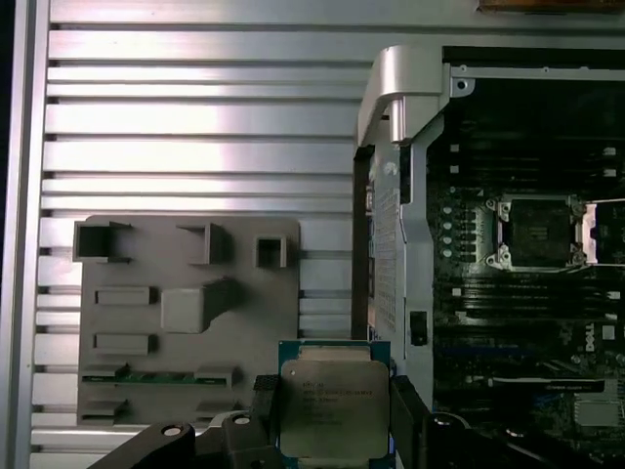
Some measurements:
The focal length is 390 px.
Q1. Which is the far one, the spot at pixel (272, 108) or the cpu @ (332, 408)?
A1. spot at pixel (272, 108)

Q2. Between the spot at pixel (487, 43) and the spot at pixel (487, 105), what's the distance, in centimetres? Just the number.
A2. 17.3

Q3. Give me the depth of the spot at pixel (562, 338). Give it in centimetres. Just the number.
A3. 36.9

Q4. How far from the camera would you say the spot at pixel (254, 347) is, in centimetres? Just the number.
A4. 38.5

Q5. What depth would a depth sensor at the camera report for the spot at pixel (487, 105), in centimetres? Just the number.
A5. 28.2

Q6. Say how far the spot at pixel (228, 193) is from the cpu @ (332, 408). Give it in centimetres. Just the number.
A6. 28.9

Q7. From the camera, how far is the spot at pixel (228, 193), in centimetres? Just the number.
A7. 40.0

